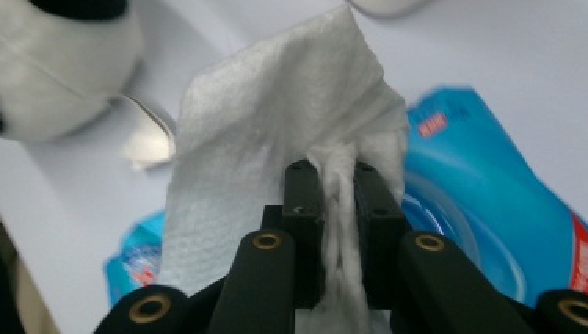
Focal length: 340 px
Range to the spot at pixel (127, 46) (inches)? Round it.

9 in

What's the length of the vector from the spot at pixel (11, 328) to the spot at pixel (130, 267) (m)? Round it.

0.28 m

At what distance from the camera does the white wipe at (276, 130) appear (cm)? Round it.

10 cm

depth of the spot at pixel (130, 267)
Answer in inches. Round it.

6 in

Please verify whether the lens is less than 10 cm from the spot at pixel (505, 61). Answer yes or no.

No

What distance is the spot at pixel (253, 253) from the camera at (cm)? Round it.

7 cm

